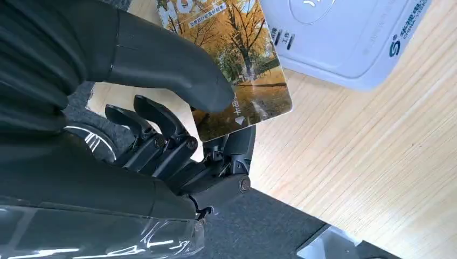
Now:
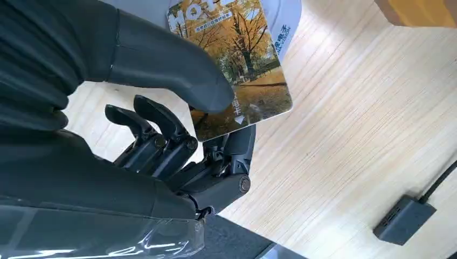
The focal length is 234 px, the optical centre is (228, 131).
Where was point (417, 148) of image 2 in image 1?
out of view
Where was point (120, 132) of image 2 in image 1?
hidden
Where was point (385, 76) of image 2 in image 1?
out of view
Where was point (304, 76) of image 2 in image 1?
[420, 60]
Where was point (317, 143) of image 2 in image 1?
[422, 136]
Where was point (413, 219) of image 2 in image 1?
out of view
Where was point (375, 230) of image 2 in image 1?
out of view
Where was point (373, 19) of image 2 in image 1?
out of view
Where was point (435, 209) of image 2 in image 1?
out of view
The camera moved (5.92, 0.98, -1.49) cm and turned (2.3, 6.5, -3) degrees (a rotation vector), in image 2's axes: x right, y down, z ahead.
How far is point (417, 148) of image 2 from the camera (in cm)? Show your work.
Same point in image 1: out of view, so can't triangulate
Depth: about 27.4 cm
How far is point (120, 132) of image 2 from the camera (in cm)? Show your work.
Same point in image 1: hidden, so can't triangulate
Depth: about 20.0 cm
